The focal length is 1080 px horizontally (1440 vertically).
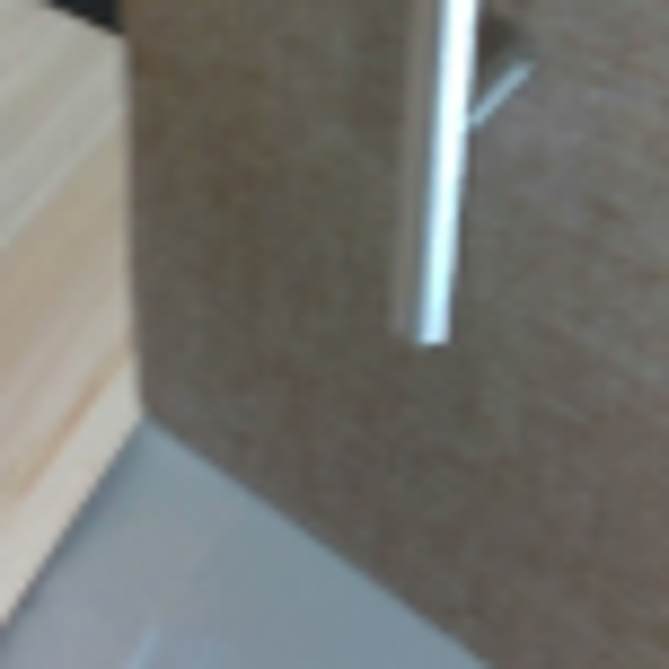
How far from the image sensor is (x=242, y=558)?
0.73 m

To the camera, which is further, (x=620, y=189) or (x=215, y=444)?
(x=215, y=444)

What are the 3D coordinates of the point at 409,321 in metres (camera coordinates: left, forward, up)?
(-0.014, 0.208, 0.002)

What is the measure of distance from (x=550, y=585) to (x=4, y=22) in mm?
427

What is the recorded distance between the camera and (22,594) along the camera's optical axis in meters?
0.71

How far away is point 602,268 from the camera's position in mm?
213

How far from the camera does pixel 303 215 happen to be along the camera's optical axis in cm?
25.1

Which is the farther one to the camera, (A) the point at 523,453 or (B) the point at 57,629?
(B) the point at 57,629

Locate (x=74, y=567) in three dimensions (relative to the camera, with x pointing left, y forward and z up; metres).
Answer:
(0.174, 0.733, -0.117)

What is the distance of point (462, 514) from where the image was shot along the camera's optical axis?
25.5 centimetres

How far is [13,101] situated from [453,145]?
0.45m

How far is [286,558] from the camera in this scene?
73.0 cm

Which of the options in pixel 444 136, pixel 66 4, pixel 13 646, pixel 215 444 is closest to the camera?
pixel 444 136

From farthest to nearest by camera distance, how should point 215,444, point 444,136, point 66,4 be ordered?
point 66,4 → point 215,444 → point 444,136

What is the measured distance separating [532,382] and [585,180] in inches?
1.48

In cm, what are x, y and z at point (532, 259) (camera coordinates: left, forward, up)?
(-4.0, 22.1, 1.1)

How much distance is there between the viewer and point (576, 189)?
0.692 ft

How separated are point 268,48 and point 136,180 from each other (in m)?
0.06

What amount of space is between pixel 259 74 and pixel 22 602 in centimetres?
53.6

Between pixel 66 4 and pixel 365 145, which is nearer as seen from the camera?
pixel 365 145

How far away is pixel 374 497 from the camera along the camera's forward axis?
0.27 m

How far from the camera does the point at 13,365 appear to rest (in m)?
0.65

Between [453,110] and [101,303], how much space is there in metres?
0.56
